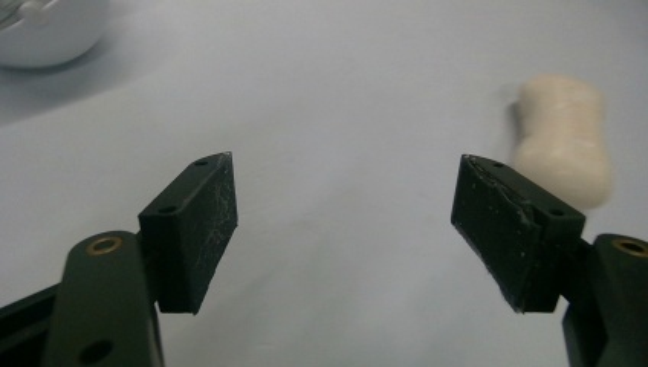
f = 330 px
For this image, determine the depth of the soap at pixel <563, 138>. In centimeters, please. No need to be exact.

Roughly 18 cm.

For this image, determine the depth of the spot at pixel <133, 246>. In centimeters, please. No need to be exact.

Roughly 7 cm.

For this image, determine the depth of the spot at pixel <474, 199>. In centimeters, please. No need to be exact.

Roughly 10 cm.

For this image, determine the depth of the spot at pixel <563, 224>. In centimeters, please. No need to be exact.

Roughly 7 cm.

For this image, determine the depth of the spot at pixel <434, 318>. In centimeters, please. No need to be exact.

Roughly 15 cm.

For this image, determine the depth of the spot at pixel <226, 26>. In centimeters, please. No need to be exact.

Roughly 23 cm.

